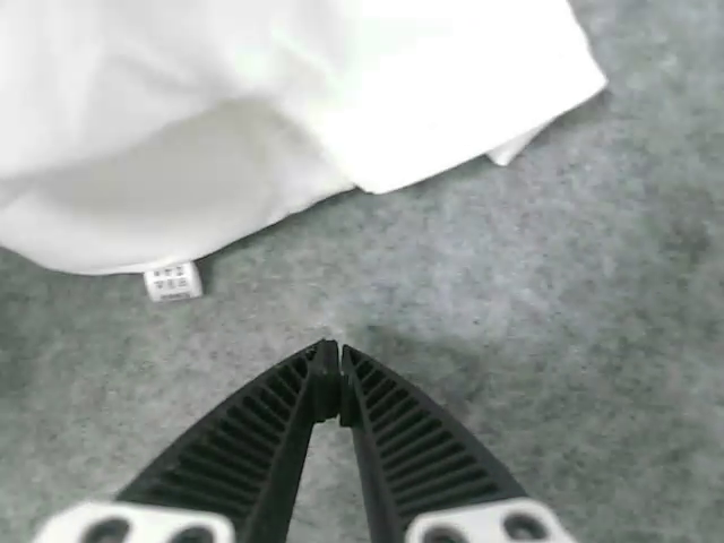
closer one? the spot at x=397, y=234 / the spot at x=320, y=105 the spot at x=320, y=105
Identify the one closer to the camera: the spot at x=403, y=433 or the spot at x=706, y=389. the spot at x=403, y=433
distance camera the spot at x=625, y=294 about 136 millimeters
What's the camera depth reading for the spot at x=485, y=296? about 137 millimeters
What distance is the spot at x=484, y=439 from the camera at? about 134 millimeters
